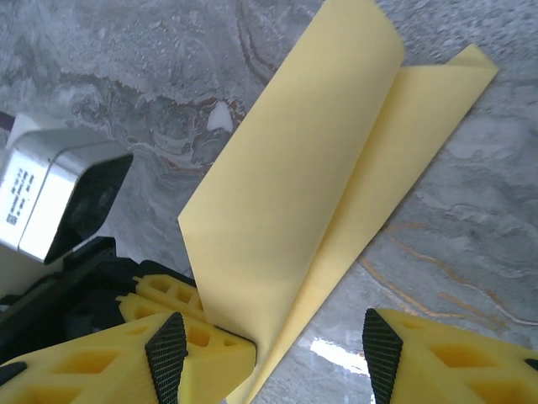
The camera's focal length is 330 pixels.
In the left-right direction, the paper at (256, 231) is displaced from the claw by 0.6 centimeters to the left.
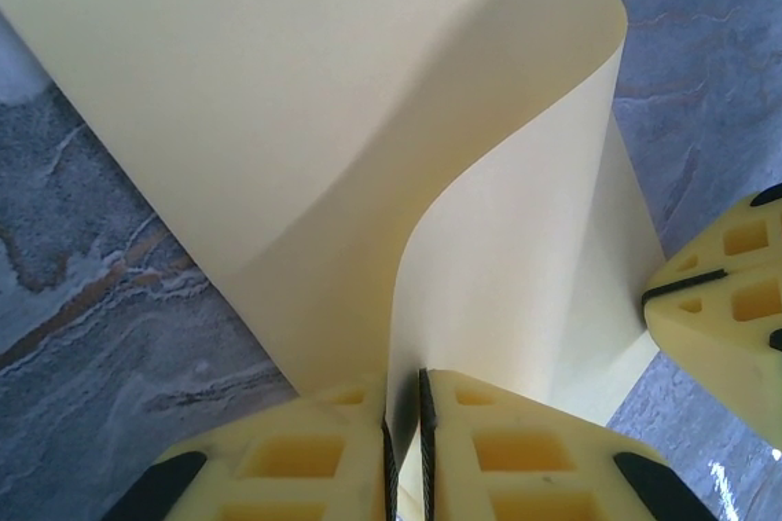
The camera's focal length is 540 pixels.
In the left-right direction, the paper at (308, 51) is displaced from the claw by 1.6 centimeters to the left.
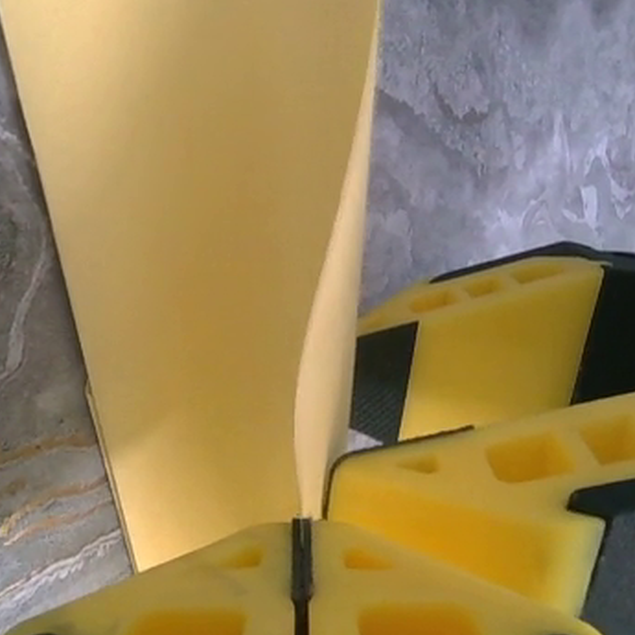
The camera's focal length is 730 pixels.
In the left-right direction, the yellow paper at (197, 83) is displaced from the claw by 1.6 centimeters to the left.
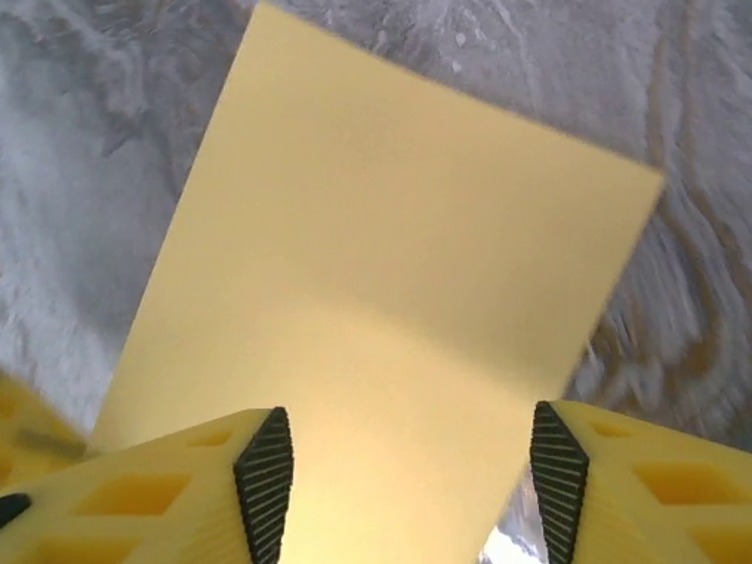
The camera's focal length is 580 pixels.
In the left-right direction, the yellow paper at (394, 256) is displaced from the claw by 0.3 centimeters to the left.
